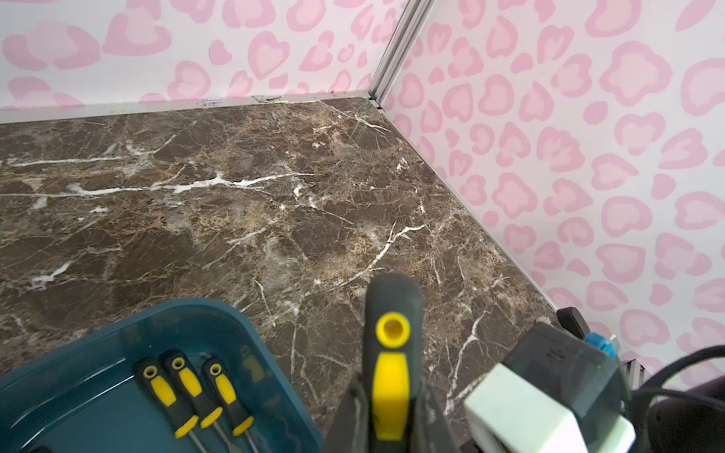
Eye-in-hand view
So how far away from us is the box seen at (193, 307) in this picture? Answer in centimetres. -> approx. 26.8 centimetres
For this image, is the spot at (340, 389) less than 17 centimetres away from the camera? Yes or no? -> no
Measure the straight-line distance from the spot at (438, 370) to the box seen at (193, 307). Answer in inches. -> approx. 10.8 inches
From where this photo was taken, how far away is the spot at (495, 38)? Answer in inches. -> approx. 23.2 inches
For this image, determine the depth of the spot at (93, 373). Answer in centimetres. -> approx. 25.5 centimetres
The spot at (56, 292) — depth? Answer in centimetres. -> approx. 29.4 centimetres
